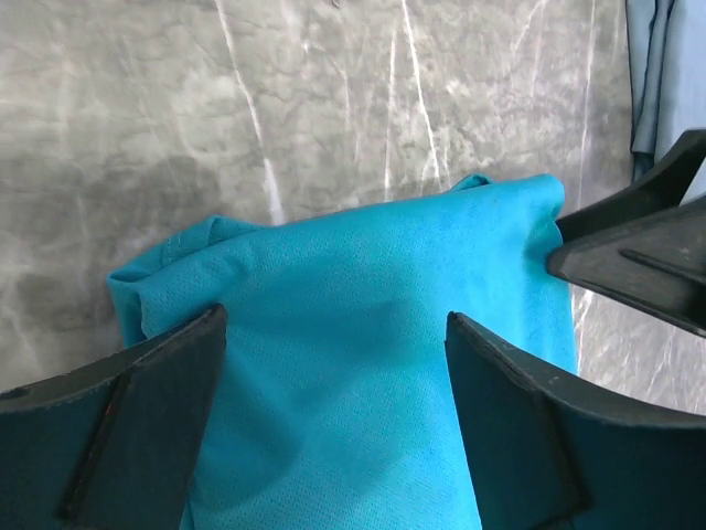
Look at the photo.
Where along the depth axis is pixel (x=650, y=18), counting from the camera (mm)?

368 mm.

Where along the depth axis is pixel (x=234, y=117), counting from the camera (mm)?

162 mm.

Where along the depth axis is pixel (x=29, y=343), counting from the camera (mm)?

126 mm.

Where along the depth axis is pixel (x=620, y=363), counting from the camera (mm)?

388 mm.

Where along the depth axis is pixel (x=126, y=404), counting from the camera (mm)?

85 mm.

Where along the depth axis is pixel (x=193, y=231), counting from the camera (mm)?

150 mm.

